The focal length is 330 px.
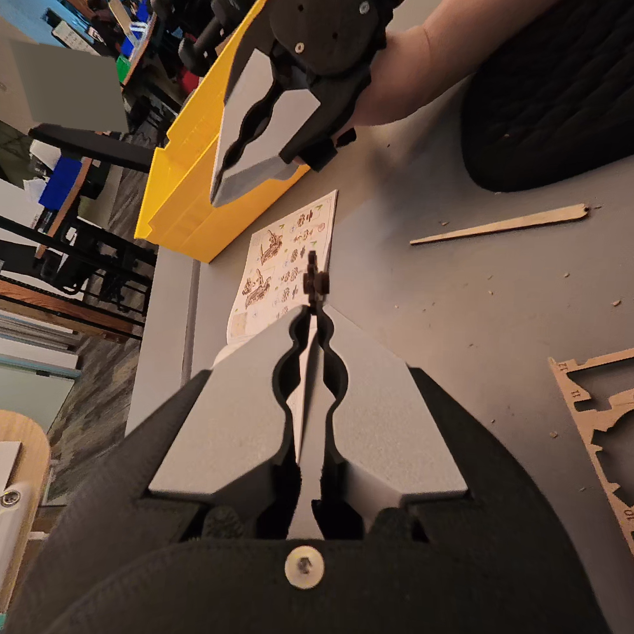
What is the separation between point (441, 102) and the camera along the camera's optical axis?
29.9 cm

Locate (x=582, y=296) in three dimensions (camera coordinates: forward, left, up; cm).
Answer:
(17.2, -13.6, 1.0)

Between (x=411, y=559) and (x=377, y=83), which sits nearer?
(x=411, y=559)

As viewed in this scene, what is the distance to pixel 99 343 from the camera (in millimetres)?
3520

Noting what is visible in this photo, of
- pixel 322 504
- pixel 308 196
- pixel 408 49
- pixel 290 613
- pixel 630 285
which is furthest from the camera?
pixel 308 196

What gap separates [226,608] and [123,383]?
301.3 centimetres

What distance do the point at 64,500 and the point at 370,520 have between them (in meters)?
3.581

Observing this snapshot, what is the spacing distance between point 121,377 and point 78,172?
5.036 feet

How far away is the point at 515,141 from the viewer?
0.692 feet

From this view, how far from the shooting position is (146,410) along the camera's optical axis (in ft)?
1.539

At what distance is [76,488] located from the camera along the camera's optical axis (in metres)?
2.529

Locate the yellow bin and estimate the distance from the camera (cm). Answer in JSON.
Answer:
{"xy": [185, 197], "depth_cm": 40.0}

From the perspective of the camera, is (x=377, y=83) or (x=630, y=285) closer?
(x=630, y=285)

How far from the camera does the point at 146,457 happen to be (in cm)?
6.9

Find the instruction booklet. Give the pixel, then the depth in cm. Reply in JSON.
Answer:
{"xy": [288, 262], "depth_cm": 36.2}

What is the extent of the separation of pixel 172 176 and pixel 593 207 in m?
0.553

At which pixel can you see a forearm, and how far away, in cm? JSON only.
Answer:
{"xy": [455, 39], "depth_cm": 24.6}

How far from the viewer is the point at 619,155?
184 mm

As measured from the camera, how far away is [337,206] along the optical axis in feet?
1.126

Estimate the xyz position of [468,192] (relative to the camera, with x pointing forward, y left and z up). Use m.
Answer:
(0.243, -0.108, 0.088)
